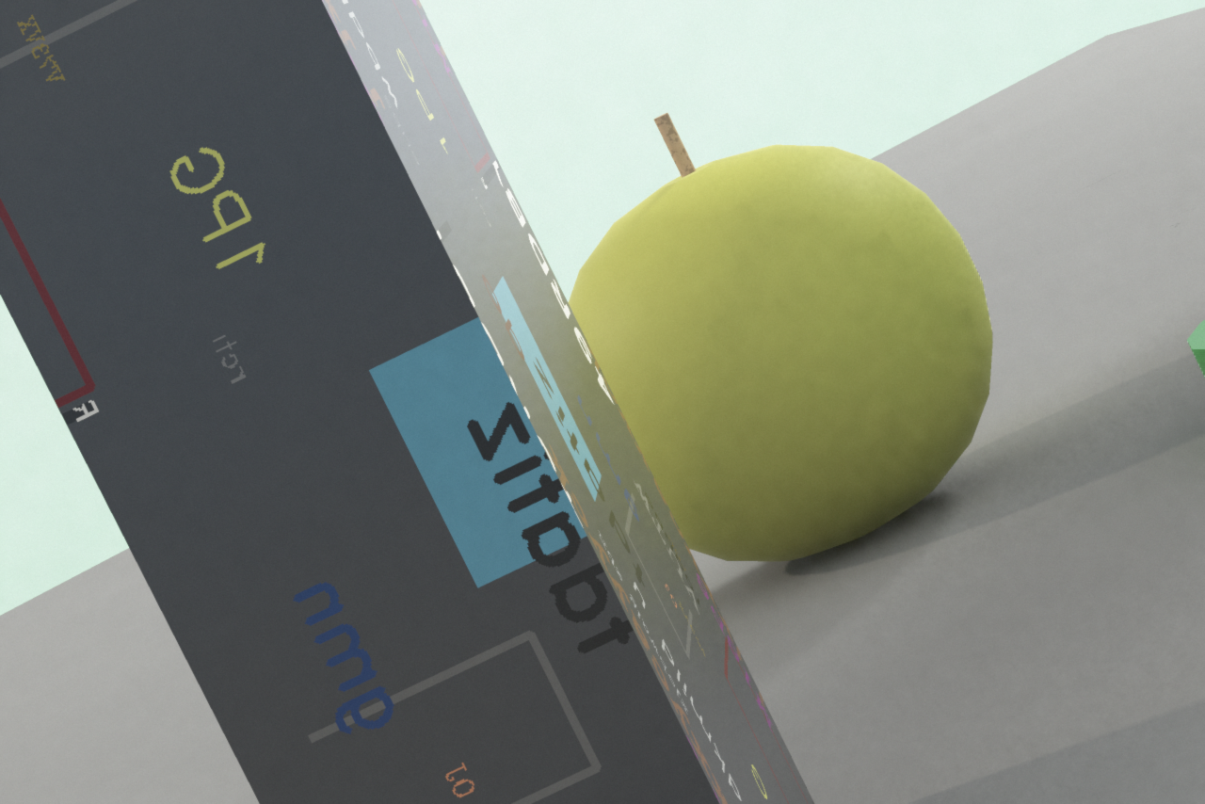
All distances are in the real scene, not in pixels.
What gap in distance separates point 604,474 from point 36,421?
296.1 centimetres

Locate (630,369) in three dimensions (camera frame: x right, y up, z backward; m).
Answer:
(0.004, 0.005, -0.593)

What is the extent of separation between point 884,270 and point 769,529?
0.143 ft

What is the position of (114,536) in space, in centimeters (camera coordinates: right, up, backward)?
(-41.7, -11.5, -333.1)

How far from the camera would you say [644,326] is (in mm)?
591

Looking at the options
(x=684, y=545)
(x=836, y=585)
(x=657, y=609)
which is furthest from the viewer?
(x=836, y=585)

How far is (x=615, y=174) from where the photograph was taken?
340.6 cm

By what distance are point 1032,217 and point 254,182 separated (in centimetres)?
56.9

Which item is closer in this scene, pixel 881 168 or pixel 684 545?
pixel 684 545

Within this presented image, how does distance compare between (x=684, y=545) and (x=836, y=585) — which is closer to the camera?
(x=684, y=545)

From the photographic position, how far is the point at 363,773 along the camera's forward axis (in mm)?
360

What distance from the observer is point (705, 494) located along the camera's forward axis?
59.4 cm

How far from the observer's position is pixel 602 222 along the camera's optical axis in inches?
134.06

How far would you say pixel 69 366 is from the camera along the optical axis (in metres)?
0.36

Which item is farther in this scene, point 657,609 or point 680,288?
point 680,288

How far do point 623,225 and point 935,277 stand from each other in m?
0.05

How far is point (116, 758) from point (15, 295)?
1.386ft

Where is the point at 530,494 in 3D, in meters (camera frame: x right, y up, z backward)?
(-0.007, -0.008, -0.356)

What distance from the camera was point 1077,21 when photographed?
11.426 ft

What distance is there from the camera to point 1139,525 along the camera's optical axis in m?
0.53

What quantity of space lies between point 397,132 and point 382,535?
0.122 ft

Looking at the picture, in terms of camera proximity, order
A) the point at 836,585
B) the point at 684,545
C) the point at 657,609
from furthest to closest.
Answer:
the point at 836,585 → the point at 684,545 → the point at 657,609

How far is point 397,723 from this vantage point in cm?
35.9
